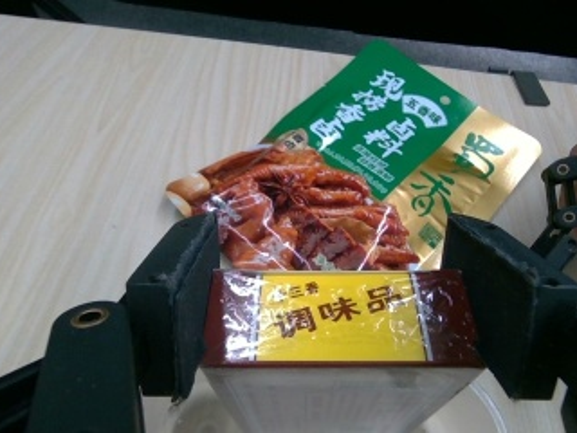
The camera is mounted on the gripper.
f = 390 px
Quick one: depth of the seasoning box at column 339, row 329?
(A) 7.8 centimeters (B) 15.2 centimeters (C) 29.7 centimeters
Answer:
A
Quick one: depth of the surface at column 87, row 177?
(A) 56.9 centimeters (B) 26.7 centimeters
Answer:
B
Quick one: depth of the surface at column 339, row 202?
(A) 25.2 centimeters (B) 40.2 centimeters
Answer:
A
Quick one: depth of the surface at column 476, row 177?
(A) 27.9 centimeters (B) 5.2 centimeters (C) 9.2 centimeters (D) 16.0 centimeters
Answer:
A
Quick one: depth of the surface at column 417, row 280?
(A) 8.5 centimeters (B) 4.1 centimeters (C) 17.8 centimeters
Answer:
A
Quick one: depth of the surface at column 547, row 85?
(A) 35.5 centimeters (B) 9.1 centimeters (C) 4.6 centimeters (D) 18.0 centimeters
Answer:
A
